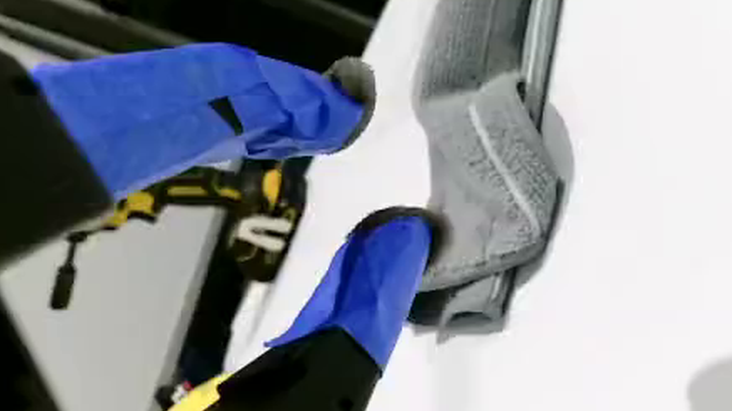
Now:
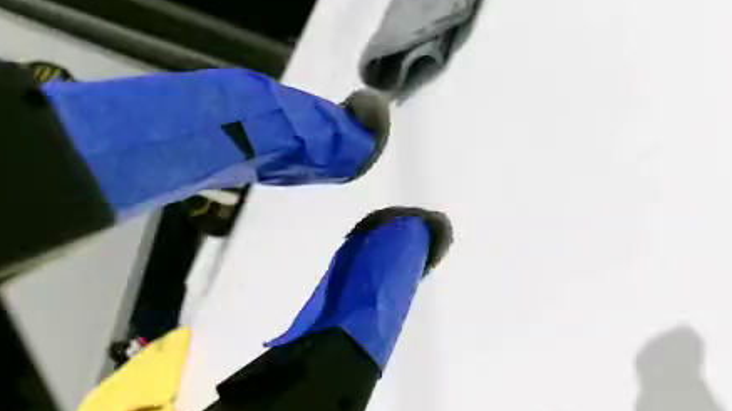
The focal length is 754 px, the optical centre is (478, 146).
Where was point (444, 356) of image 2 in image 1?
[484, 395]
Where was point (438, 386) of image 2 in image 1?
out of view
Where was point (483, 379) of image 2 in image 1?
out of view
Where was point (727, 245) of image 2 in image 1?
out of view
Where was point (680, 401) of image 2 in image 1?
out of view
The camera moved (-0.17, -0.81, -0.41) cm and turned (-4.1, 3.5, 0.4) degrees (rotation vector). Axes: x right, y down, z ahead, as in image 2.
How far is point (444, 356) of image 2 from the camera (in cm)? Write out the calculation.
In image 1: (484, 395)
Lens distortion: small
Corrected for the turn = (484, 395) rotated by (4.1, -3.5, -0.4) degrees = (440, 337)
Parallax in y = 337 - 356 = -19 px
Pixels from centre = 337 - 146 = 191 px
Depth = (focal length * move down - pixels from centre * move ahead) / parallax = (754 * (-0.81) - 191 * (-0.41)) / (-19) = (-610.74 - (-78.31)) / (-19) = -532.43 / (-19) = 28.0 cm
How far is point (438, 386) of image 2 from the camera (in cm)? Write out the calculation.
In image 1: out of view, so can't triangulate
Estimated depth ≈ 27.3 cm
